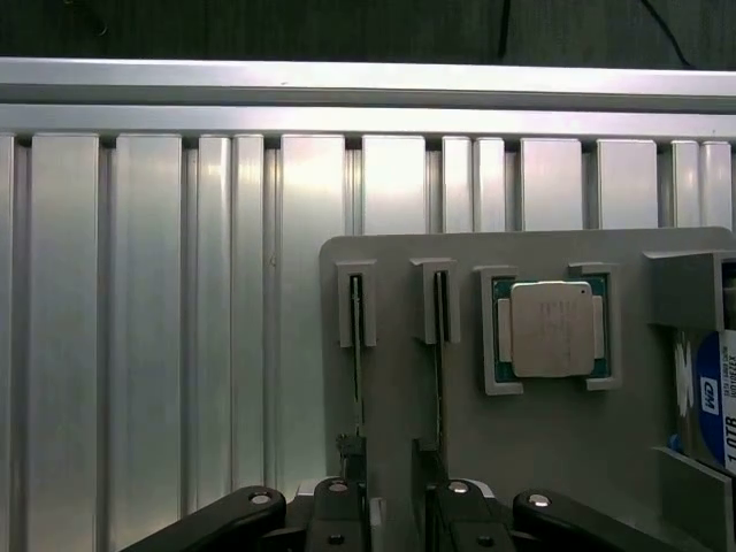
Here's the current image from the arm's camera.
Question: Which way should the camera pan to bring the grey plastic holder tray at pixel (579, 437) to the centre of the view, left or right?
Answer: right

Question: Which half of the photo, right or left, would you crop off to keep the part of the grey plastic holder tray at pixel (579, 437)?
Answer: left

